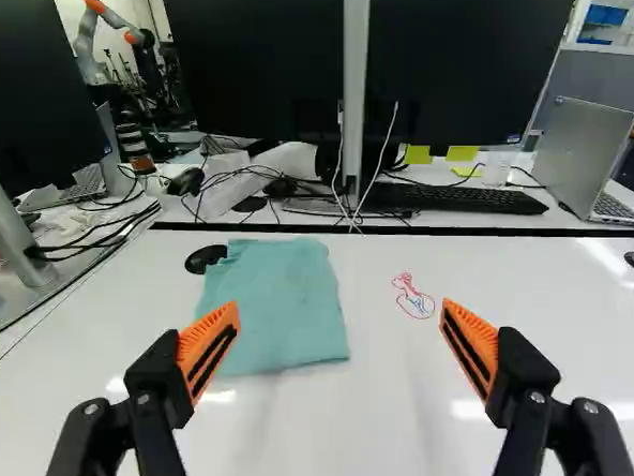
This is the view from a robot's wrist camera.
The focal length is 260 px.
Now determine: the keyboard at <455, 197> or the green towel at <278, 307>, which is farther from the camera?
The keyboard
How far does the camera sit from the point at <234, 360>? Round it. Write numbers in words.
Thirty centimetres
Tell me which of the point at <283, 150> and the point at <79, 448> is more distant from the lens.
The point at <283, 150>
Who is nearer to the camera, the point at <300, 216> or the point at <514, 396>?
The point at <514, 396>
